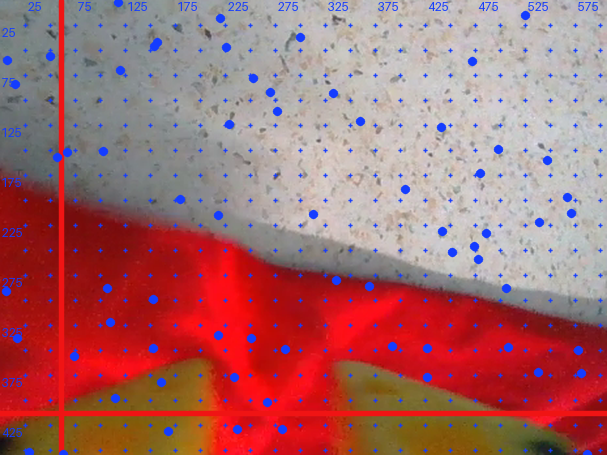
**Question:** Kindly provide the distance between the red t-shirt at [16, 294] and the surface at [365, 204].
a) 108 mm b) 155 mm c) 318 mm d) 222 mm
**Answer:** a

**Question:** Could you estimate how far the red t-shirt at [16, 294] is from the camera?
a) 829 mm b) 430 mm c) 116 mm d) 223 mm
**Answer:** c

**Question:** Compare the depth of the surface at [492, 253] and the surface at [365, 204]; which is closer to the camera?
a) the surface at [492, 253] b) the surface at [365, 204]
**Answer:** b

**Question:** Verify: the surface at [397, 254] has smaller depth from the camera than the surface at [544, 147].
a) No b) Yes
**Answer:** b

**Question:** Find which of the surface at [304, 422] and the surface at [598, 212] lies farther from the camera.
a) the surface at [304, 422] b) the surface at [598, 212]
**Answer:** b

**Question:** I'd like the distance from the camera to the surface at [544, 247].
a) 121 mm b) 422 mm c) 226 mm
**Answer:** c

